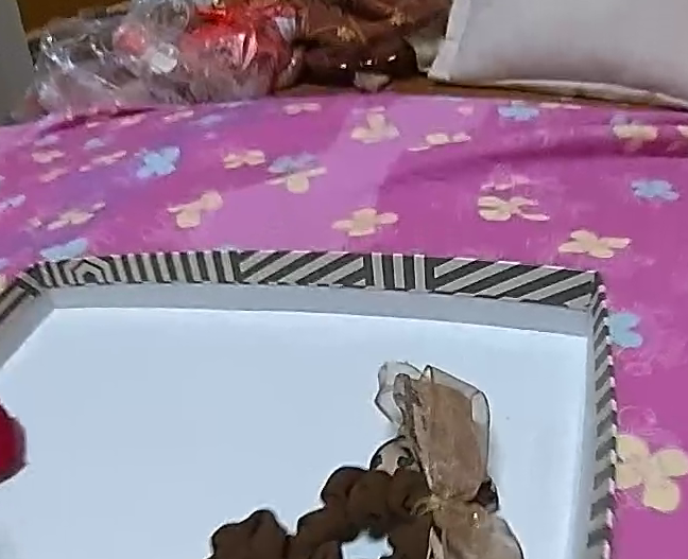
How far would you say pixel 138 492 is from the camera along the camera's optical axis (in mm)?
248

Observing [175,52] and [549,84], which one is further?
[175,52]

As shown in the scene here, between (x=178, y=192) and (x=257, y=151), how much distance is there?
0.313ft

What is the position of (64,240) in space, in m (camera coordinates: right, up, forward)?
(-0.227, 0.043, 0.507)

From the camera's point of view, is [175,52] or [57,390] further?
[175,52]

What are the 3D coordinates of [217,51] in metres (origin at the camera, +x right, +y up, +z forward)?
(-0.185, 0.347, 0.924)

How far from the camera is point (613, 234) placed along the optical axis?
0.39m

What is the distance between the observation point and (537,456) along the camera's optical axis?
0.24 m

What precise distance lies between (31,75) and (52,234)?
115.7cm

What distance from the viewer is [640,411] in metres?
0.25

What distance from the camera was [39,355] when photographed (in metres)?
0.35

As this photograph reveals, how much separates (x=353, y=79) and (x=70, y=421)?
729 mm

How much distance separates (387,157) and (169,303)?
216 millimetres

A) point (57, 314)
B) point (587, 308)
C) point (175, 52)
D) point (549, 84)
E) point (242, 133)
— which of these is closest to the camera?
point (587, 308)

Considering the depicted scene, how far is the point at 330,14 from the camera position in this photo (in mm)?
916

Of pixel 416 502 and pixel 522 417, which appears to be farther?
pixel 522 417

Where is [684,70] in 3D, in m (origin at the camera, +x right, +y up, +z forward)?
(0.423, 0.300, 0.745)

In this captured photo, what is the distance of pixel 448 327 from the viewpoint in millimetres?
313

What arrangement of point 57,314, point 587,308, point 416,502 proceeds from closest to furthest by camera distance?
point 416,502 < point 587,308 < point 57,314

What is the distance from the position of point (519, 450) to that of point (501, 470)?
0.50 inches

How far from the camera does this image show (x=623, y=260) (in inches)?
14.31

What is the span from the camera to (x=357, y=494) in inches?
8.12

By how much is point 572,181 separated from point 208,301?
0.909 feet
